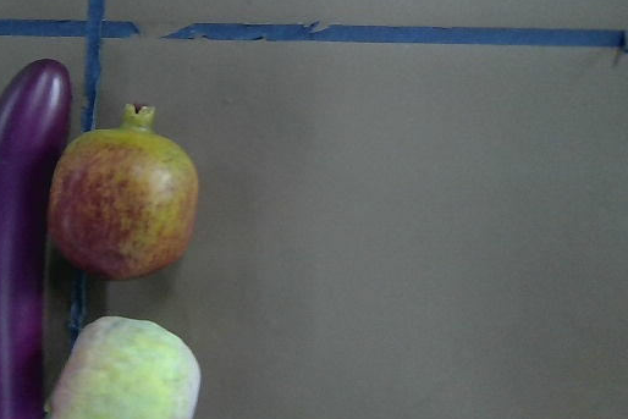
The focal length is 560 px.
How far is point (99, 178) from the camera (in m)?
0.256
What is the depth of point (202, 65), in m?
0.333
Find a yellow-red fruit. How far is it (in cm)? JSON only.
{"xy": [124, 192], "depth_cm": 25.5}
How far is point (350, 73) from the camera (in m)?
0.327
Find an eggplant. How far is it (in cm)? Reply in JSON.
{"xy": [26, 131], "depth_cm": 29.8}
